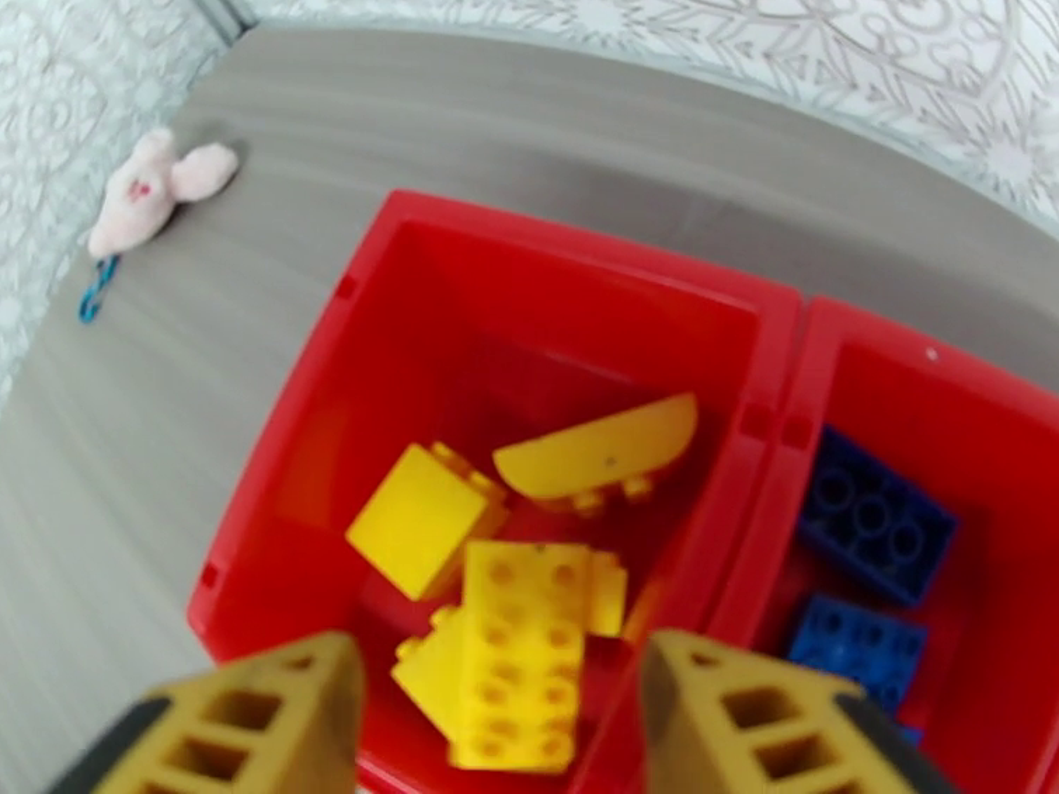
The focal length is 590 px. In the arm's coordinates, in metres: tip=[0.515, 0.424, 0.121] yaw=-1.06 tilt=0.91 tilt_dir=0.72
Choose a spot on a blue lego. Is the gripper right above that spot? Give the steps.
Blue lego: at (864, 516)
Where the gripper would land: (576, 643)
Gap right in the picture ≈ 0.090 m
Gap up in the picture ≈ 0.028 m
Picture right, in the arm's axes = (cos(yaw), sin(yaw)) = (cos(-1.06), sin(-1.06)) = (0.489, -0.872)
Picture up, in the arm's axes = (-sin(yaw), cos(yaw)) = (0.872, 0.489)
Move = gap right × picture right + gap up × picture up = 0.090 × (0.489, -0.872) + 0.028 × (0.872, 0.489) = (0.068, -0.065) m
Goal = tip + move = (0.515, 0.424) + (0.068, -0.065) = (0.583, 0.359) m
Distance to move = √(0.068² + (-0.065)²) = 0.094 m
Lined up (within 0.02 m)? 0.094 ≥ 0.02, so no
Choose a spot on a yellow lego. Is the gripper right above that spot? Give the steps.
Yellow lego: at (432, 505)
Where the gripper would land: (576, 643)
Gap right in the picture ≈ -0.044 m
Gap up in the picture ≈ 0.042 m
Picture right, in the arm's axes = (cos(yaw), sin(yaw)) = (cos(-1.06), sin(-1.06)) = (0.489, -0.872)
Picture up, in the arm's axes = (-sin(yaw), cos(yaw)) = (0.872, 0.489)
Move = gap right × picture right + gap up × picture up = -0.044 × (0.489, -0.872) + 0.042 × (0.872, 0.489) = (0.015, 0.059) m
Goal = tip + move = (0.515, 0.424) + (0.015, 0.059) = (0.530, 0.483) m
Distance to move = √(0.015² + 0.059²) = 0.061 m
Lined up (within 0.02 m)? 0.061 ≥ 0.02, so no
